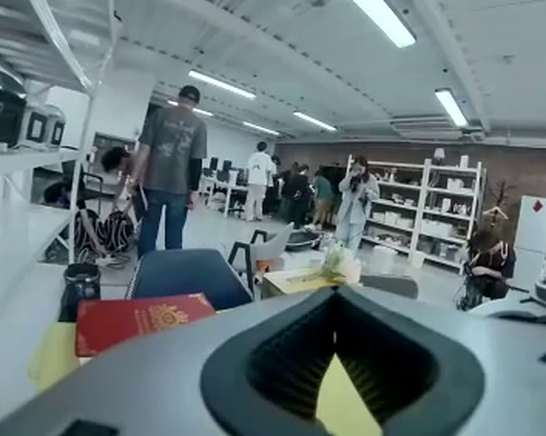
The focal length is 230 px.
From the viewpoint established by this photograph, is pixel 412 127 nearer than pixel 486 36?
No

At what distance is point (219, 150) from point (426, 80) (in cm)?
453.9

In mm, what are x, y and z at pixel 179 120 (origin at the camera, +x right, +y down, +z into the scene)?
(-738, -711, 1682)

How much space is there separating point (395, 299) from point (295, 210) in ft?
15.174

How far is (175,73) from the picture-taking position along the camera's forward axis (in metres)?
4.347

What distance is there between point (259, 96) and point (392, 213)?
376.4 cm

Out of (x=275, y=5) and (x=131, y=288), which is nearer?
(x=131, y=288)

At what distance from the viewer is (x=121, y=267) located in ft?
7.324

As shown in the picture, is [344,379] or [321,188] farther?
[321,188]

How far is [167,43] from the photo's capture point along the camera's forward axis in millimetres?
3158

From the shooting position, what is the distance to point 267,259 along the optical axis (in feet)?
5.840

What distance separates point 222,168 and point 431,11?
489.0 centimetres

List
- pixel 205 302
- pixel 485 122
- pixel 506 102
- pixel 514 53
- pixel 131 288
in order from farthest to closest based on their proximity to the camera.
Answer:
pixel 485 122 > pixel 506 102 > pixel 514 53 > pixel 131 288 > pixel 205 302

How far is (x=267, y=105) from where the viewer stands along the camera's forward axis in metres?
4.822

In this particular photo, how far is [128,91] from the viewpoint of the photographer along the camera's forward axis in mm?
4442

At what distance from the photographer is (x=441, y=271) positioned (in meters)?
3.354

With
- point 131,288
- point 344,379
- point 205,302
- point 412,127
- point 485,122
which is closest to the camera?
point 344,379

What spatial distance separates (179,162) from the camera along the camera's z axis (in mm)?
1758

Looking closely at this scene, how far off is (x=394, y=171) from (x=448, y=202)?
4.551ft

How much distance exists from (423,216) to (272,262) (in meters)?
3.461

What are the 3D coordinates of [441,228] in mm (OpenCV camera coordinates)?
(2976, 301, 3510)

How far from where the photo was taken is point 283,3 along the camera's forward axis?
1806 mm

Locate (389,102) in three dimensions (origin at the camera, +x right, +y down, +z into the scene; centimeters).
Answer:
(208.9, -210.6, 354.5)
